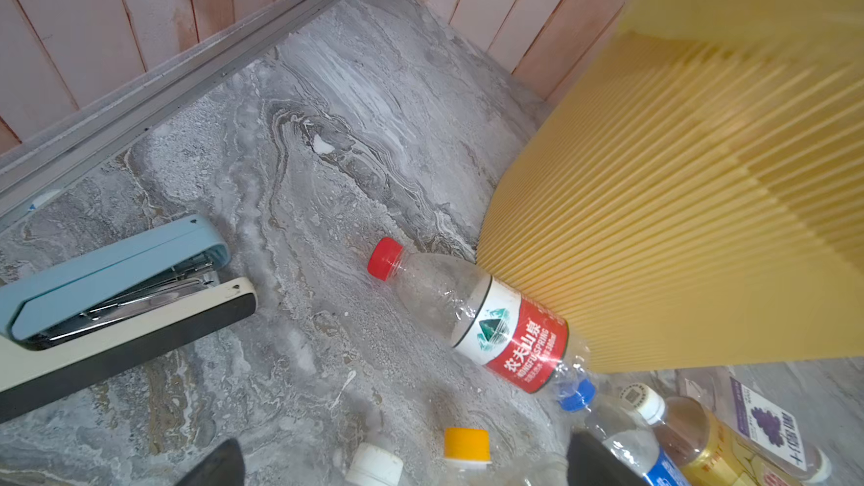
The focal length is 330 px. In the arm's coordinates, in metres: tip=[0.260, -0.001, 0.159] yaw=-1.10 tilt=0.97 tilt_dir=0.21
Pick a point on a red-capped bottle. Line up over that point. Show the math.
Red-capped bottle: pixel (495, 319)
Going straight down, the gripper lands at: (323, 447)
Gap right in the image ≈ 0.102 m
Gap up in the image ≈ 0.075 m
Image right, in the arm's axes = (cos(yaw), sin(yaw)) = (cos(-1.10), sin(-1.10)) = (0.454, -0.891)
Image up, in the arm's axes = (-sin(yaw), cos(yaw)) = (0.891, 0.454)
Move = gap right × image right + gap up × image up = 0.102 × (0.454, -0.891) + 0.075 × (0.891, 0.454) = (0.113, -0.057) m
Goal = tip + move = (0.260, -0.001) + (0.113, -0.057) = (0.373, -0.058) m
Distance to move = √(0.113² + (-0.057)²) = 0.127 m
Lined up to begin with (within 0.02 m)? 0.127 ≥ 0.02, so no
